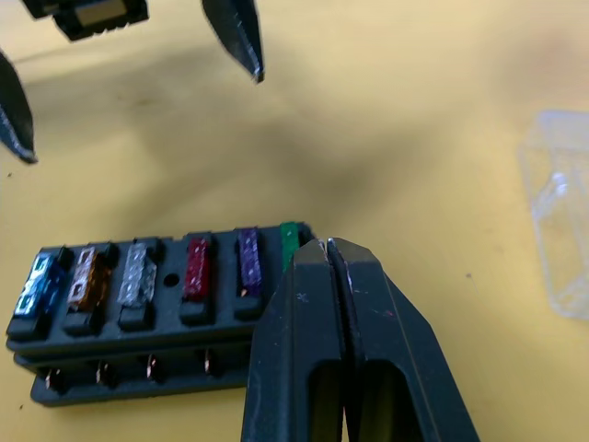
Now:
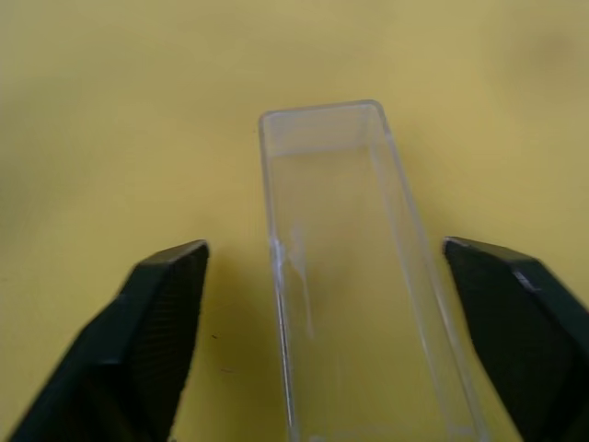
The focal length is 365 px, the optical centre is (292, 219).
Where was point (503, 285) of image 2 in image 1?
on the gripper
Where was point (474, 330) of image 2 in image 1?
on the gripper
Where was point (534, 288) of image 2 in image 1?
on the gripper
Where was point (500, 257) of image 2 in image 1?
on the gripper
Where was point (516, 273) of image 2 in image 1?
on the gripper
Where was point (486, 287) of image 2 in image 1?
on the gripper
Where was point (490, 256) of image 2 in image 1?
on the gripper
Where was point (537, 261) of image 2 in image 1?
on the gripper
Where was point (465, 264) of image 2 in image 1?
on the gripper
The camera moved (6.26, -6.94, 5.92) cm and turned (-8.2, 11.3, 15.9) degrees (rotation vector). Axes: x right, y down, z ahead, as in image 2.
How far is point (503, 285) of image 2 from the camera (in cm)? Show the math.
Match in image 1: it moves with the camera, so can't triangulate
Depth by eye ≈ 7.2 cm
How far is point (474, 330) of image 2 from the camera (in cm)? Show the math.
Match in image 1: it moves with the camera, so can't triangulate
Depth by eye ≈ 8.3 cm
